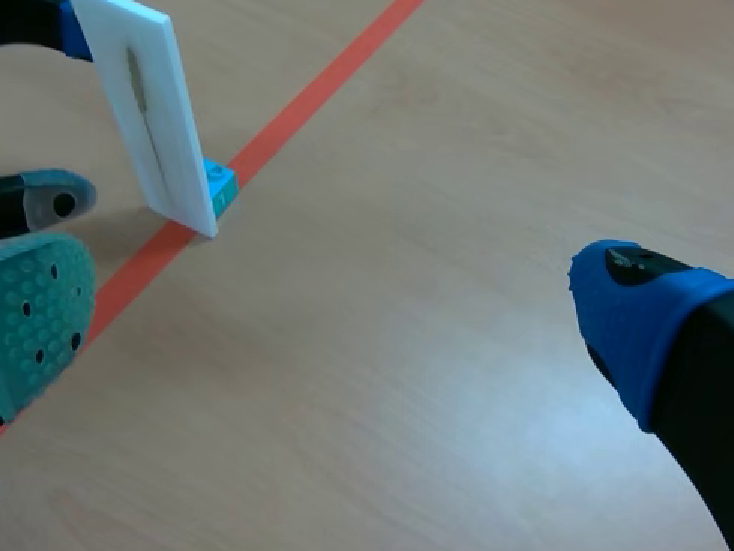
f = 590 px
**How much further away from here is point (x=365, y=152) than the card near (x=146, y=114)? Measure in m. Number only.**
0.118

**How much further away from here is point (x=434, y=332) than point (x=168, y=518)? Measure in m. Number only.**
0.056

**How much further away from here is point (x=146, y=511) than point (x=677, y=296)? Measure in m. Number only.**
0.195

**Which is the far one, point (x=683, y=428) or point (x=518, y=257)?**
point (x=518, y=257)

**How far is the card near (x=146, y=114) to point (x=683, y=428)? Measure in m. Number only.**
0.266

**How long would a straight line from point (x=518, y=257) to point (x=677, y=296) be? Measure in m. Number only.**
0.285

